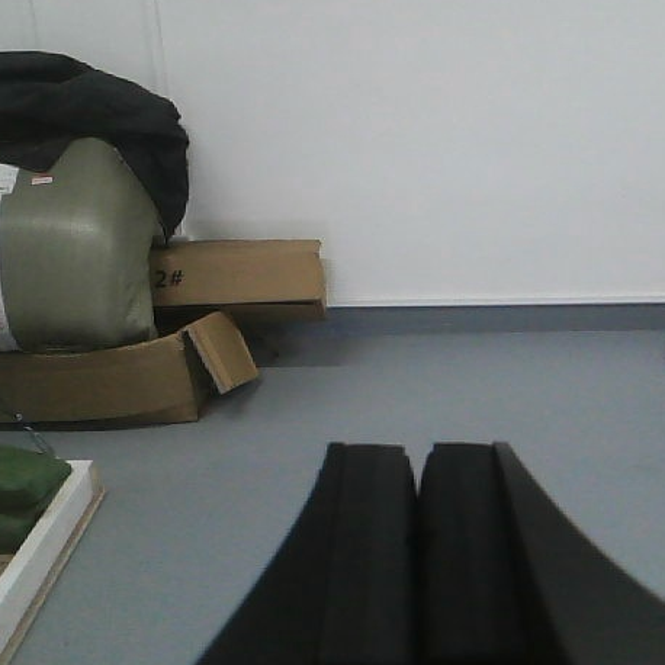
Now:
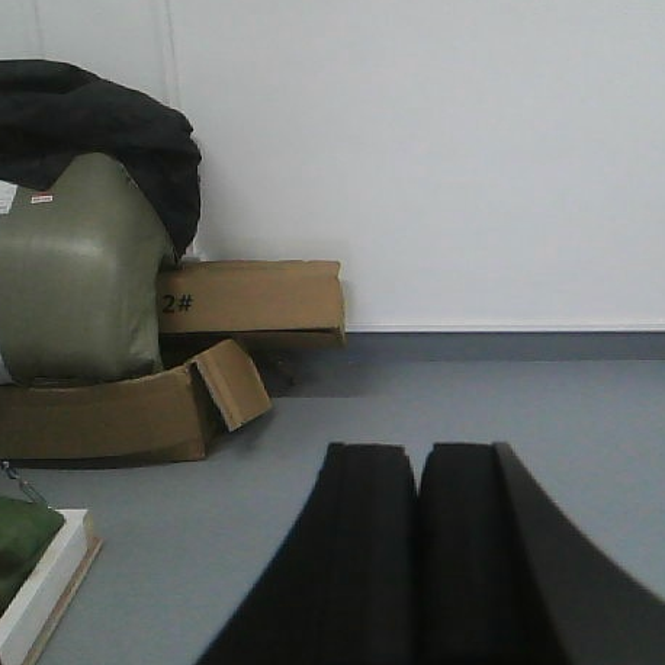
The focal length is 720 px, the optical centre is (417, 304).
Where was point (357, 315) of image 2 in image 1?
[338, 290]
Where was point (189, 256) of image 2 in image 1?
[178, 236]
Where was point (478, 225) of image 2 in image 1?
[449, 205]
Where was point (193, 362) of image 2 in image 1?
[185, 330]
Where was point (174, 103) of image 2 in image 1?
[163, 92]
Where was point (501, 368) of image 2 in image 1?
[473, 339]
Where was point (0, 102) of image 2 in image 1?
[1, 90]
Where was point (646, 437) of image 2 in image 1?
[603, 396]
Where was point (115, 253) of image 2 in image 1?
[111, 230]
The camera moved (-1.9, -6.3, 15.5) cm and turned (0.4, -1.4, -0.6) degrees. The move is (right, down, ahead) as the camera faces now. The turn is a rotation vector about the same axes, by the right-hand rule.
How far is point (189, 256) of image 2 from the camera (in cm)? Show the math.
Match in image 1: (178, 236)
Lens distortion: small
With the camera's turn undone = (178, 236) rotated by (-0.4, 1.4, 0.6) degrees = (198, 239)
Parallax in y = 239 - 256 = -17 px
Pixels from centre = 239 - 304 = -65 px
Depth = (focal length · move down - pixels from centre · move ahead) / parallax = (720 · (-6.3) - (-65) · 15.5) / (-17) = (-4536 - (-1007.5)) / (-17) = -3528.5 / (-17) = 207.6 cm
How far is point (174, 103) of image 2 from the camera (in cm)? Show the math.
Match in image 1: (163, 92)
Lens distortion: small
With the camera's turn undone = (163, 92) rotated by (-0.4, 1.4, 0.6) degrees = (185, 97)
Parallax in x = 185 - 174 = 11 px
Pixels from centre = 185 - 417 = -232 px
Depth = (focal length · move right - pixels from centre · move ahead) / parallax = (720 · (-1.9) - (-232) · 15.5) / 11 = (-1368 - (-3596)) / 11 = 2228 / 11 = 202.5 cm
